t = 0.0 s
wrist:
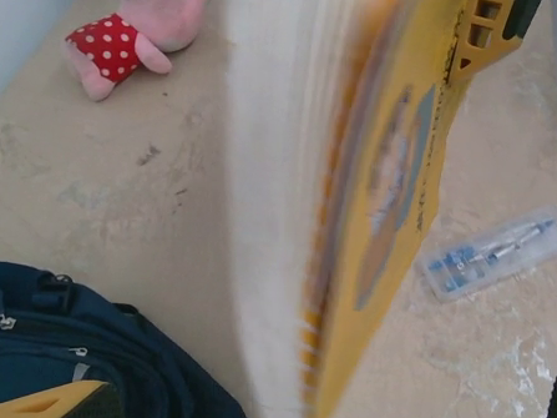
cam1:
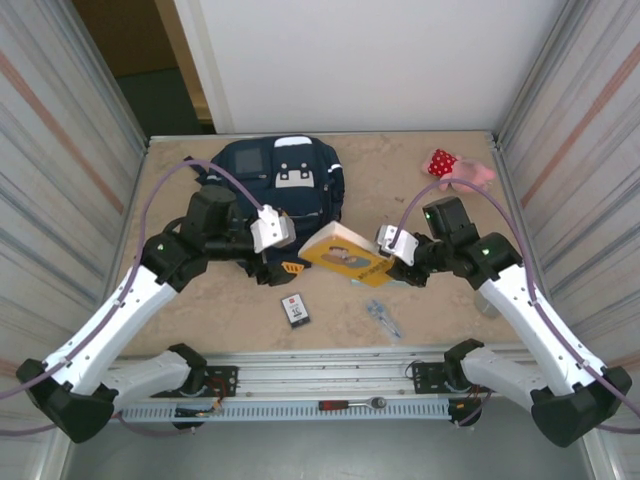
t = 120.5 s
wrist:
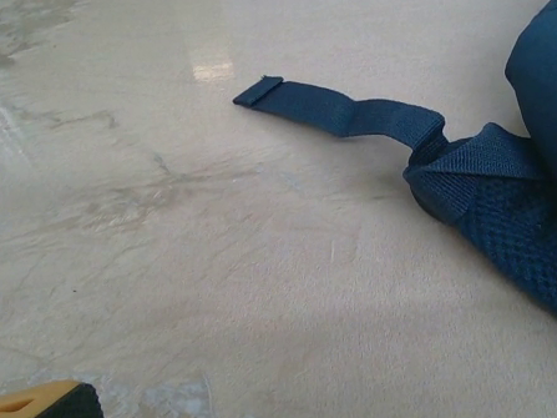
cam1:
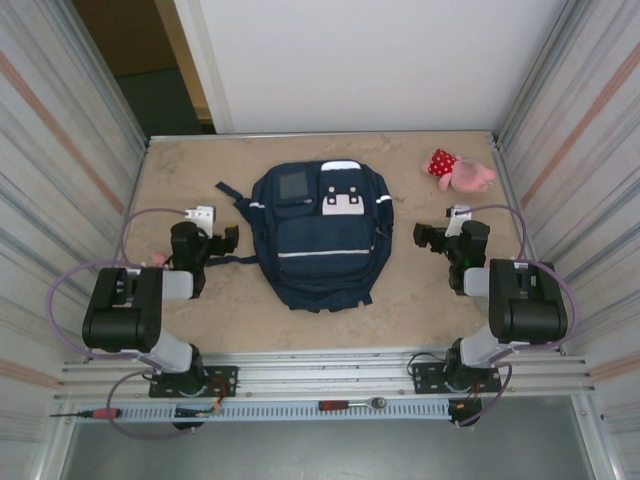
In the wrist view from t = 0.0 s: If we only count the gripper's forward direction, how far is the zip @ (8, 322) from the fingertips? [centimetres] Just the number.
24
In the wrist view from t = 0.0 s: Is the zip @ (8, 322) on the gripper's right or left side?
left
